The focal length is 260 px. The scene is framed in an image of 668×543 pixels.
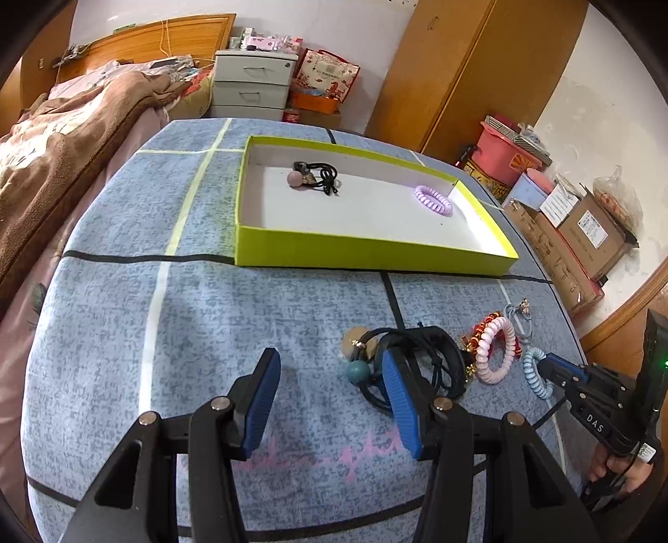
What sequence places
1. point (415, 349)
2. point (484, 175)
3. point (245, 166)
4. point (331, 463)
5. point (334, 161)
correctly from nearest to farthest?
point (331, 463) → point (415, 349) → point (245, 166) → point (334, 161) → point (484, 175)

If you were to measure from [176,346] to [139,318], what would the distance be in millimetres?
30

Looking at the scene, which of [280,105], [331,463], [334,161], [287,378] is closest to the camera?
[331,463]

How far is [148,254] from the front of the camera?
0.142 meters

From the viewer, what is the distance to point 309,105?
1.242m

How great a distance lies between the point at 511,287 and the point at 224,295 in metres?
0.289

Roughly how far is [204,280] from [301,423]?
0.101m

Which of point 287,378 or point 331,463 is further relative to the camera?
point 287,378

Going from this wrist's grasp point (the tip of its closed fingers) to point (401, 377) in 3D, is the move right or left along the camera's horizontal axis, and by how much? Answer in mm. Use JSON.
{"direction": "right", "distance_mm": 28}

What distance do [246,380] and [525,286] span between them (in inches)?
12.89

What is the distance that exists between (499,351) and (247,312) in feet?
0.662

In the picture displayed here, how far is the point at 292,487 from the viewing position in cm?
9.3

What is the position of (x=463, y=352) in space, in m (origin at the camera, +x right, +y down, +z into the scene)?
(0.092, 0.045, 0.157)

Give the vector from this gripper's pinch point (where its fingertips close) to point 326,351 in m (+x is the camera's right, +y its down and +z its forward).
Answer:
(-0.002, 0.001, 0.013)

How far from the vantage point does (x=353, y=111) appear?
58.57 inches

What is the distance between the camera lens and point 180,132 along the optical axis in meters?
0.252

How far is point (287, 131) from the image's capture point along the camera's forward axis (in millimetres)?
313

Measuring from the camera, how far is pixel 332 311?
0.159 m

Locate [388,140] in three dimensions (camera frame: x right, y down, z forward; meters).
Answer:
(0.332, -0.828, 1.255)

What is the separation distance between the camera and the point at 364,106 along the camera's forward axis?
57.45 inches

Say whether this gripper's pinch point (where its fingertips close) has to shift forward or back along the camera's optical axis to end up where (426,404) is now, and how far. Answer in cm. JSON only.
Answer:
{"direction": "back", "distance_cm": 5.5}

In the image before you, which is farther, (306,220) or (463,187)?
(463,187)

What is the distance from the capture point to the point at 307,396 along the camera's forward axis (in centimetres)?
12.5

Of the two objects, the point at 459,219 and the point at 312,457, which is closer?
the point at 312,457

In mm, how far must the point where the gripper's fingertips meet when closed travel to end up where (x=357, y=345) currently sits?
18

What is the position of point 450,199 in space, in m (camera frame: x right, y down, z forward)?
(0.170, -0.126, 0.321)

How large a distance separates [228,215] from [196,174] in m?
0.073
